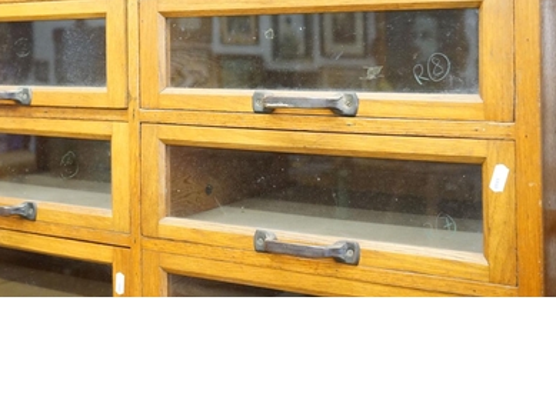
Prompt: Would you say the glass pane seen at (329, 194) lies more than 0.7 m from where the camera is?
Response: Yes.

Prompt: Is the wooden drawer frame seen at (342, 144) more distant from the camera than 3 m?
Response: No.

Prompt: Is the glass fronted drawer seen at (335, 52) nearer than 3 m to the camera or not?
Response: Yes.

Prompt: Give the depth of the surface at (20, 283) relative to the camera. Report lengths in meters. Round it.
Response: 1.5 m.

